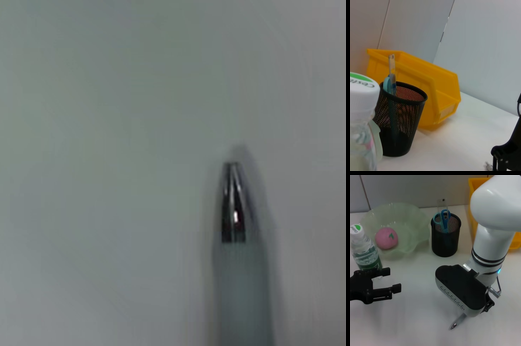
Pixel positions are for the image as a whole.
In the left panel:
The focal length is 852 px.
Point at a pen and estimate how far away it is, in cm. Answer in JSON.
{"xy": [246, 322], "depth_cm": 17.2}
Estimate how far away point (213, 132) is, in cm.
18.2
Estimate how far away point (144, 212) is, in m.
0.181
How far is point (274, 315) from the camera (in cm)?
18.0
